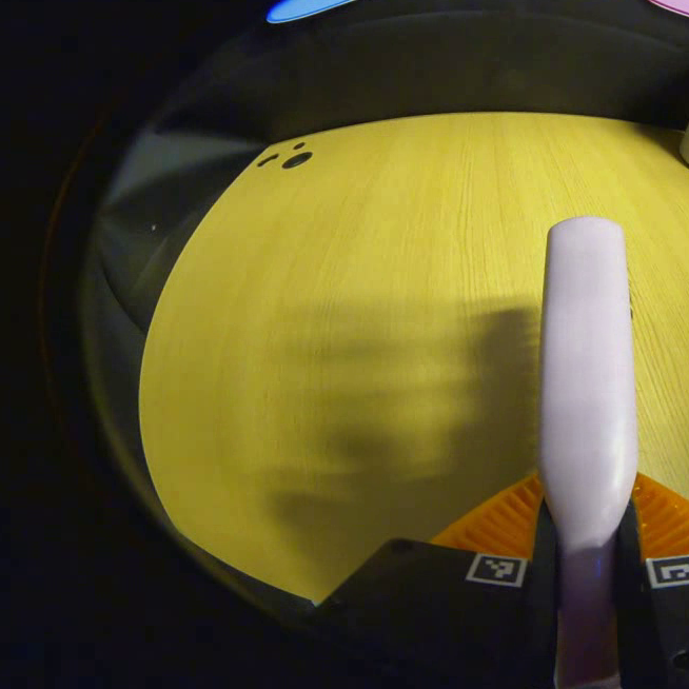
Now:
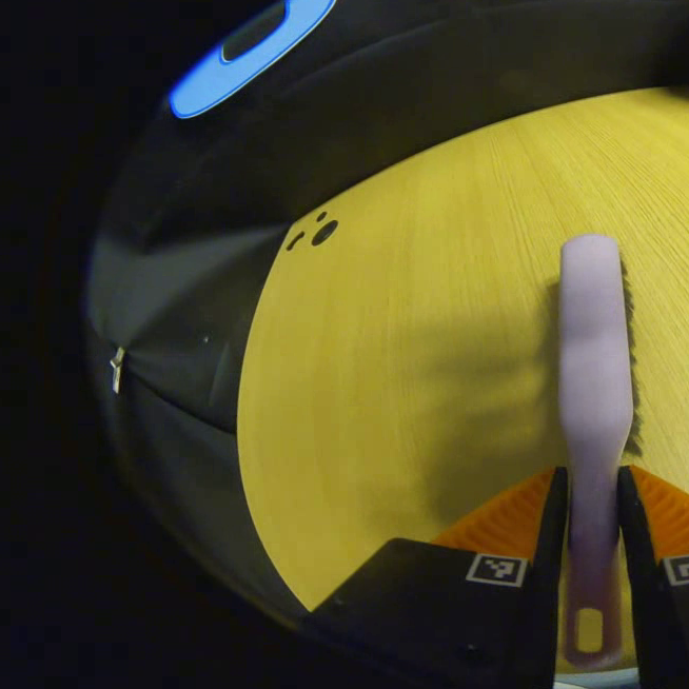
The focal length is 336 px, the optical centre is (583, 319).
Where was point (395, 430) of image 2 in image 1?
[306, 339]
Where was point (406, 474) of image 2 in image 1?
[303, 380]
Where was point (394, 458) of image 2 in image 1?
[297, 364]
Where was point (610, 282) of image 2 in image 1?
moved
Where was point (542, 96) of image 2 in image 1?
[528, 101]
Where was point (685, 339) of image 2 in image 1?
hidden
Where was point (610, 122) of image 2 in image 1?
[573, 140]
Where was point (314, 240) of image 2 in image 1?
[285, 164]
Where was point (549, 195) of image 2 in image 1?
[498, 184]
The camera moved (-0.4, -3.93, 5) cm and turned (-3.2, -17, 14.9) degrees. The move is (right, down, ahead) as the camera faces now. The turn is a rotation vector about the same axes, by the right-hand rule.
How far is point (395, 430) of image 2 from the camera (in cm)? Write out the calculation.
Match in image 1: (306, 339)
Lens distortion: too large to triangulate
Depth by eye ≈ 20.8 cm
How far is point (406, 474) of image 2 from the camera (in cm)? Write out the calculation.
Match in image 1: (303, 380)
Lens distortion: too large to triangulate
Depth by eye ≈ 18.9 cm
